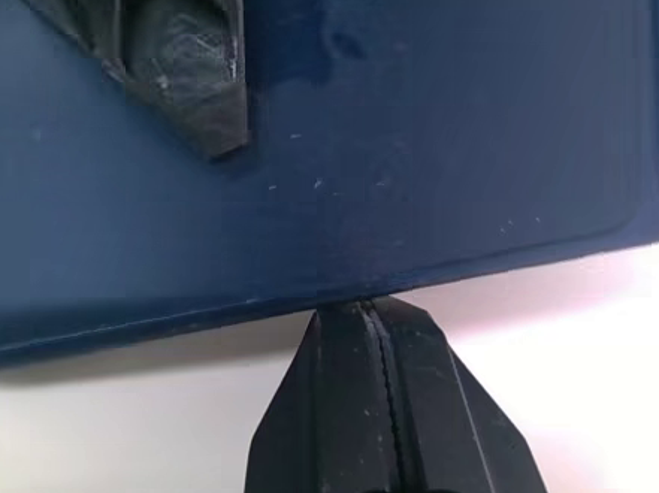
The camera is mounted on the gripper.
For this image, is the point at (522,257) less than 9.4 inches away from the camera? Yes.
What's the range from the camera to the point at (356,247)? Approx. 3.5 inches.
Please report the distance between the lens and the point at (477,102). Approx. 3.8 inches.
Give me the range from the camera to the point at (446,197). Approx. 3.7 inches.
